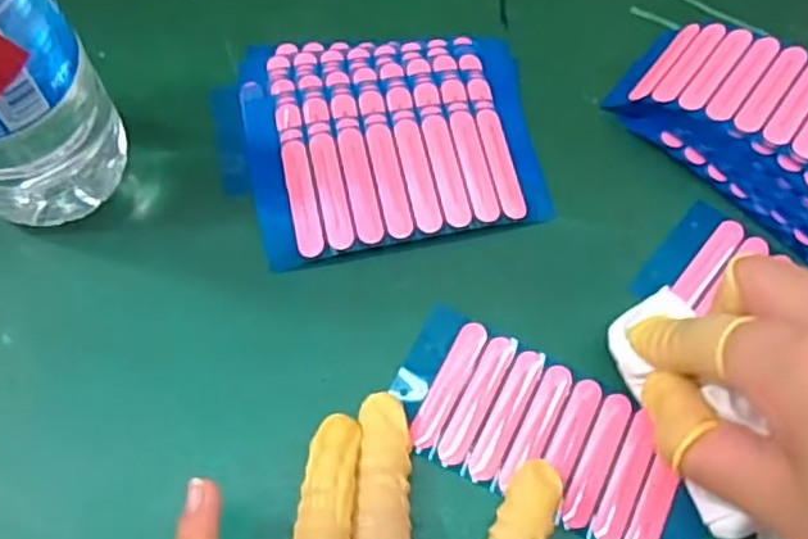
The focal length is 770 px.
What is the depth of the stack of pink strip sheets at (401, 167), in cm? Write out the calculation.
Edges: (222, 171), (524, 114)
Physical size ≈ 13.0 cm
Size in pixels = √((524 - 222)² + (171 - 114)²) = 307 px
Distance from the camera = focal length × physical size / size in pixels = 770 × 13.0 / 307 = 32.6 cm
